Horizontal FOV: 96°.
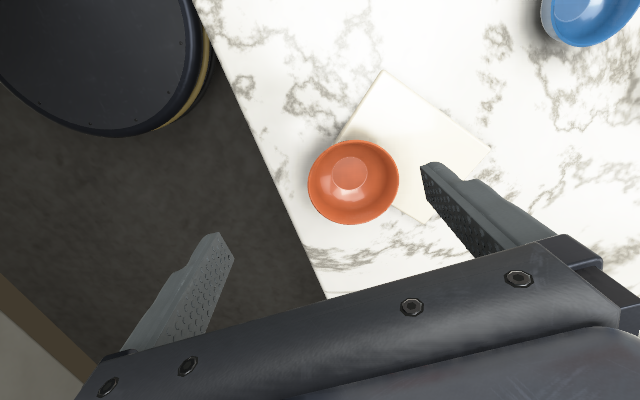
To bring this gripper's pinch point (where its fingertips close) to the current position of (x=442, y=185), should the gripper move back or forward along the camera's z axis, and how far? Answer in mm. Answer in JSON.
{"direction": "back", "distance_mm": 35}

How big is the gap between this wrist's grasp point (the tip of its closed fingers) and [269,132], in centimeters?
19.9

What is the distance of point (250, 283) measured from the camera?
1402 mm

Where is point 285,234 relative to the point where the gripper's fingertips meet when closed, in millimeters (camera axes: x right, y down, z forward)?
(-154, 145, 1131)

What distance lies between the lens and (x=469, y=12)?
0.921ft

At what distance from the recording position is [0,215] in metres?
1.217

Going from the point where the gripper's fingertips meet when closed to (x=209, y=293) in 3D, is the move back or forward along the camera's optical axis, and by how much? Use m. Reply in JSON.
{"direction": "back", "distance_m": 0.024}

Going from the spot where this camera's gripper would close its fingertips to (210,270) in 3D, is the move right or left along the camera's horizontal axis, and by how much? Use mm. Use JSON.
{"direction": "left", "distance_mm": 53}

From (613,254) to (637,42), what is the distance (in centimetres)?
28.0

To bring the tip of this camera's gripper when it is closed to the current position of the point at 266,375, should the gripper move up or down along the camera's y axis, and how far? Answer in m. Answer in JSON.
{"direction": "down", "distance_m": 0.025}

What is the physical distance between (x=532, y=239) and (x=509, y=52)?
0.998 ft

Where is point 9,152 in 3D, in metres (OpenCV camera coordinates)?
(-1.185, -0.181, 1.103)

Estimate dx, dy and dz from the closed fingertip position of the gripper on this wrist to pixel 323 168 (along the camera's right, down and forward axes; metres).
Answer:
(0.004, -0.044, 0.169)

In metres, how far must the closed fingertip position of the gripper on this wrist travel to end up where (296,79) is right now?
0.201

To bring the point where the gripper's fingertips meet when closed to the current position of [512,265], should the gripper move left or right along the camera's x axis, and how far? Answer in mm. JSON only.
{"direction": "right", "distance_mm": 39}

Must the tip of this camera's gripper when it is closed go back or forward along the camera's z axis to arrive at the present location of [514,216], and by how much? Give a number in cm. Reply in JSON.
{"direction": "back", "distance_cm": 6.7}

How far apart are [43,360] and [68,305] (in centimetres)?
40.0

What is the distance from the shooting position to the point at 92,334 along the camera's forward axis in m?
1.527

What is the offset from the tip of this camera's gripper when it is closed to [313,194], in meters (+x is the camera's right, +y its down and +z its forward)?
(-0.007, -0.014, 0.156)

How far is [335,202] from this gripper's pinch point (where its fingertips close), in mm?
184
